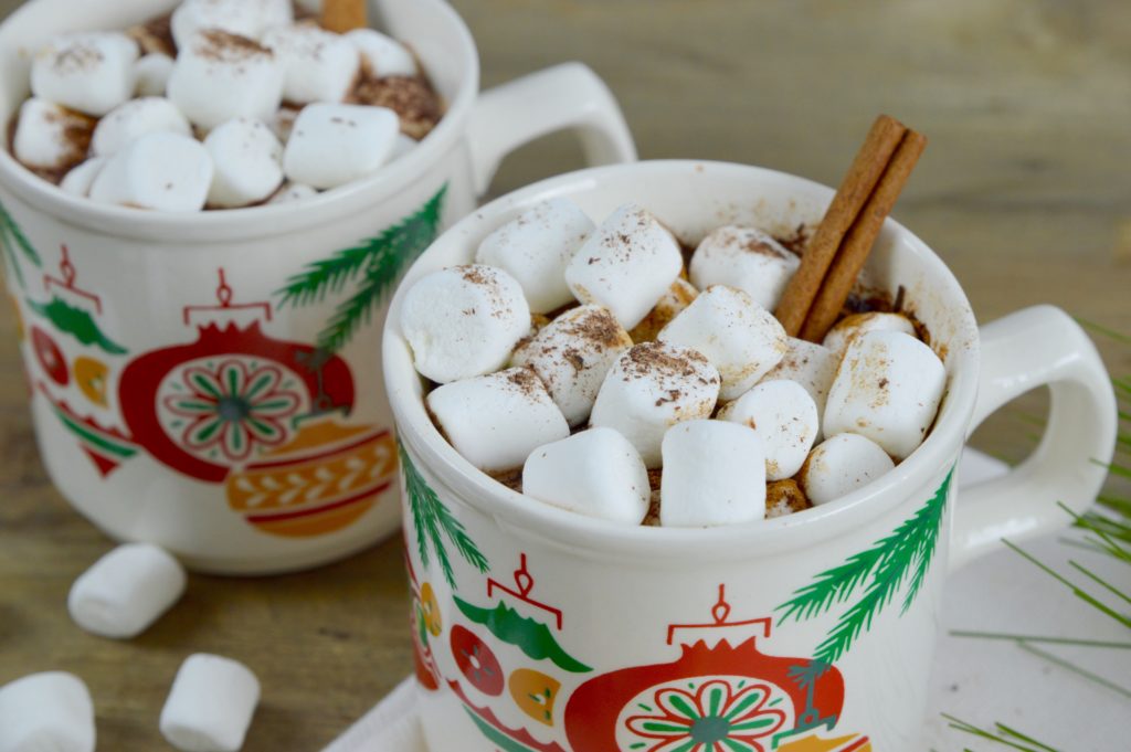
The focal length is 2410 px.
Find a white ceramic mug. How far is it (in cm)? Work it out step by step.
Pixel: (747, 585)
Edge pixels: (419, 659), (1109, 382)
Span in the image = √((1109 - 419)² + (659 - 382)²) = 744 px
Real span ≈ 10.8 cm
Distance from the camera = focal length · real span / span in the image = 2410 · 10.8 / 744 = 35.0 cm
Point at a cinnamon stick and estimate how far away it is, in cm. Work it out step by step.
Pixel: (838, 222)
Edge pixels: (784, 326), (892, 118)
Span in the image = √((892 - 784)² + (326 - 118)²) = 234 px
Real span ≈ 3.7 cm
Distance from the camera = focal length · real span / span in the image = 2410 · 3.7 / 234 = 38.1 cm
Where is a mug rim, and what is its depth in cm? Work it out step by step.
Pixel: (645, 535)
Edge pixels: (387, 381), (961, 440)
Span in the image = √((961 - 387)² + (440 - 381)²) = 577 px
Real span ≈ 8.1 cm
Distance from the camera = focal length · real span / span in the image = 2410 · 8.1 / 577 = 33.8 cm
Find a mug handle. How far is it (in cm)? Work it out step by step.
Pixel: (1061, 441)
Edge pixels: (1014, 541), (1064, 313)
Span in the image = √((1064 - 1014)² + (541 - 313)²) = 233 px
Real span ≈ 3.8 cm
Distance from the camera = focal length · real span / span in the image = 2410 · 3.8 / 233 = 39.3 cm
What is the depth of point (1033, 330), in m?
0.375
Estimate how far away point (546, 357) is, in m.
0.365
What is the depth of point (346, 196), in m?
0.406
